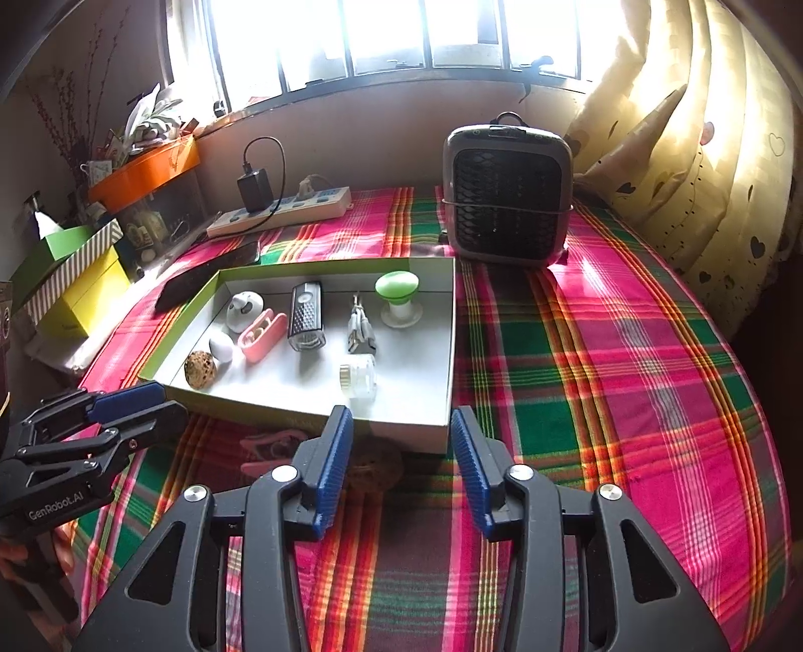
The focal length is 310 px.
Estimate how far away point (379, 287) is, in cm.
22.3
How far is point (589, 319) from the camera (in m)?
0.221
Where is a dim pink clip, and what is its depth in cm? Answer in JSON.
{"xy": [271, 446], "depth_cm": 15.8}
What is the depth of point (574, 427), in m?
0.159
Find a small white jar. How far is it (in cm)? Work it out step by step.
Position in the image: (359, 376)
Edges: (357, 354), (357, 399)
Size in pixels = 399 - 354 = 45 px
True size ≈ 2.7 cm
Distance from the camera = focal length * true size / size in pixels = 310 * 2.7 / 45 = 18.6 cm
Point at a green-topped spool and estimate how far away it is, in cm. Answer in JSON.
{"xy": [397, 296], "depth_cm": 21.5}
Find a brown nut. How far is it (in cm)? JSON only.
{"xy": [374, 466], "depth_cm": 13.9}
